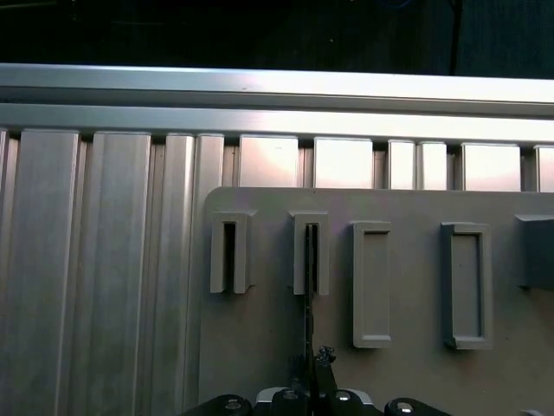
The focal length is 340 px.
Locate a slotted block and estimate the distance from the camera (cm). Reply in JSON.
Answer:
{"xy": [299, 251], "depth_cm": 15.4}

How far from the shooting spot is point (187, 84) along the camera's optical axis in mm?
179

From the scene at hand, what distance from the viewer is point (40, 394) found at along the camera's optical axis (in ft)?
0.566

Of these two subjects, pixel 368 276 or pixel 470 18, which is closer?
pixel 368 276

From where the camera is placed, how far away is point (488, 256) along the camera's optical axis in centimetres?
16.1

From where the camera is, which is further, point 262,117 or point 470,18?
point 470,18

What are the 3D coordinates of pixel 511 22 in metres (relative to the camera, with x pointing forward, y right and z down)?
(1.024, 0.709, -0.575)

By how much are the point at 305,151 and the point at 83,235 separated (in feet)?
0.405

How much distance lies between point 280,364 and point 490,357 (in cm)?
10.5

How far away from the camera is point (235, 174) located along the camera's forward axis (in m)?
0.181

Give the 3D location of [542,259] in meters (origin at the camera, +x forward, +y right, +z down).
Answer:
(0.156, 0.123, 0.022)

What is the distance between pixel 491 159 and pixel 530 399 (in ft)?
0.400

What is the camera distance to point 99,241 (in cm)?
17.6

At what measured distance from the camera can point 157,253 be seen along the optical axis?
0.176 metres

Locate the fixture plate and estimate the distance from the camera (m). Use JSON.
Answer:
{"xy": [259, 347], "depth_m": 0.170}

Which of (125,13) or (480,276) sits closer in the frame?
(480,276)

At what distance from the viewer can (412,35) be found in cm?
100.5

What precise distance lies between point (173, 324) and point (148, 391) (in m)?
0.036

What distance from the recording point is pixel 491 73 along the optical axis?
1.008m
